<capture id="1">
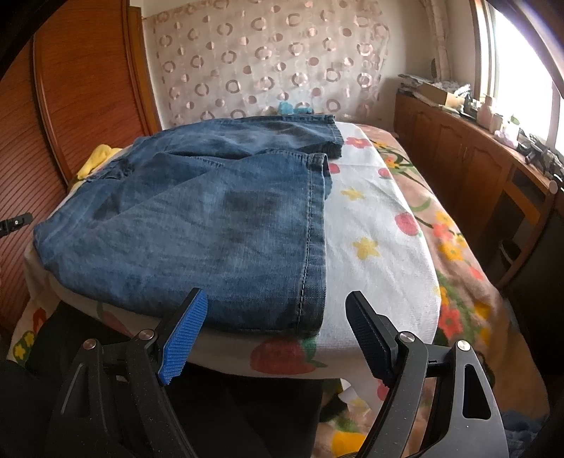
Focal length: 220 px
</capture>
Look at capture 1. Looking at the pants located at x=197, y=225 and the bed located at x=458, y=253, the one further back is the bed.
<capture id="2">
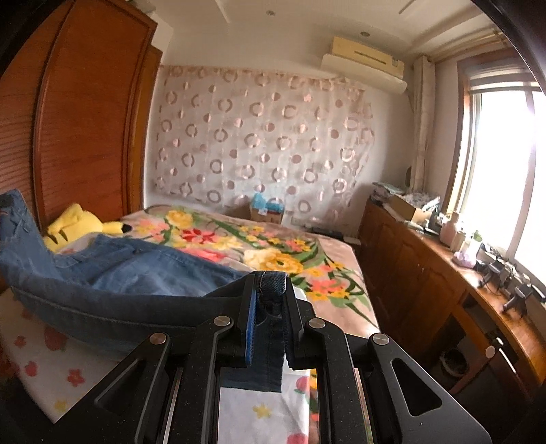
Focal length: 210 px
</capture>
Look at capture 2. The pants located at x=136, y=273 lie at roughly 38 cm from the camera.
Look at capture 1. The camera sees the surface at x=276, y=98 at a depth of 180 cm.
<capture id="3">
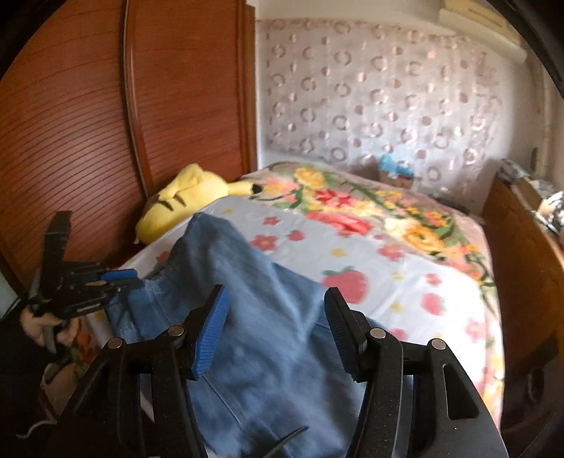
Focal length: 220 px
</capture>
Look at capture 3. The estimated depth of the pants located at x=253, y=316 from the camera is 26 cm.
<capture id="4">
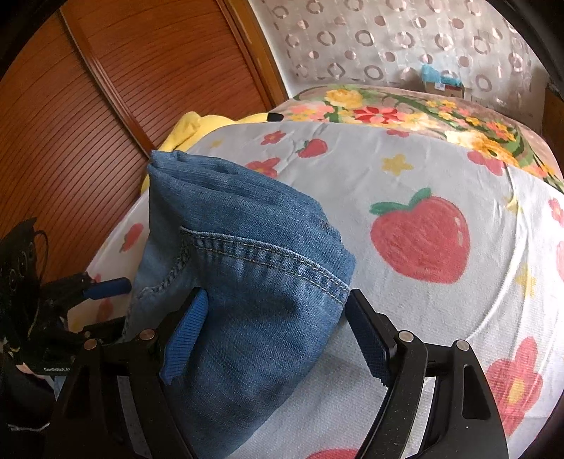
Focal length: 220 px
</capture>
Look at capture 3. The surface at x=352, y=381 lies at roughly 21 cm from the camera.
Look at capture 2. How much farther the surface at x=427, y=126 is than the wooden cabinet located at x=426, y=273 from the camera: 37 cm.
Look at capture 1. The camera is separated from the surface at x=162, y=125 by 199 cm.
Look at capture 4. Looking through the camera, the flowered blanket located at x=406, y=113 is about 70 cm away.
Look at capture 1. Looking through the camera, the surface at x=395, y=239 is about 18 cm away.
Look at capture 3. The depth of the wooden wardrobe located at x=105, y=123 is 54 cm.
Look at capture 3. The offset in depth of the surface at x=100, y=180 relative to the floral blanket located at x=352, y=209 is -45 cm.
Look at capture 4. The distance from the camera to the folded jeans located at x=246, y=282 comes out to 9 cm.
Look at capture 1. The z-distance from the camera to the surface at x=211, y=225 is 18 cm.
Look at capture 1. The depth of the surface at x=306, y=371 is 12 cm.
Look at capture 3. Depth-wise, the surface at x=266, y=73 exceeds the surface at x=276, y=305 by 146 cm.
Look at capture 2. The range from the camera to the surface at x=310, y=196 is 206 cm.
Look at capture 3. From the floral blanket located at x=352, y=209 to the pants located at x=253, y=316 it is 92 cm.
